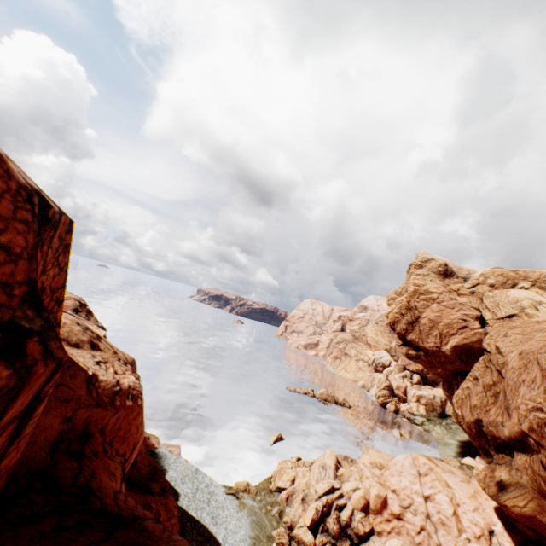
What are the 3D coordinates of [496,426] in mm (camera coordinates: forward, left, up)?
(19562, -15986, -10973)

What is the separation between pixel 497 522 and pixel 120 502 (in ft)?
92.3

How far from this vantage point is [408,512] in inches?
985

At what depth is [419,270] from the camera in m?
66.0

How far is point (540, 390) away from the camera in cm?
1652

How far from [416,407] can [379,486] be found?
2398 inches

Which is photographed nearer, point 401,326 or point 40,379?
point 40,379

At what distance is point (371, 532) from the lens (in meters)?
25.5

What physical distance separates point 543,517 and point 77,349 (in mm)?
28443

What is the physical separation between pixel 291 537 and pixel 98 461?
73.5 ft

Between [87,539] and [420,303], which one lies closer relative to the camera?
[87,539]

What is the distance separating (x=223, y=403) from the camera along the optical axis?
52250 millimetres

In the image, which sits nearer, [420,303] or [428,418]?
[420,303]

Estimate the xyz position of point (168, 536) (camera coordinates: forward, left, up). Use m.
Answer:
(7.78, 2.98, -7.50)

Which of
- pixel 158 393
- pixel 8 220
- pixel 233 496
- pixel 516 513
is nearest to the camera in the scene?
pixel 8 220

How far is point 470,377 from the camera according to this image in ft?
83.5

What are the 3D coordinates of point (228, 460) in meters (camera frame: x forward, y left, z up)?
(35.62, 5.84, -24.44)

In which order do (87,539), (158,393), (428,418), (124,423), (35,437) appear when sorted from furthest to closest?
(428,418) → (158,393) → (124,423) → (35,437) → (87,539)

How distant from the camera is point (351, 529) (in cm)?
2545

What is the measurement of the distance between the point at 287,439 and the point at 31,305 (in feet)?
159

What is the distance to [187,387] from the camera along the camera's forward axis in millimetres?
54500

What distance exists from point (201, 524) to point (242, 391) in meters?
37.7

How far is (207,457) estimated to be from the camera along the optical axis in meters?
35.0
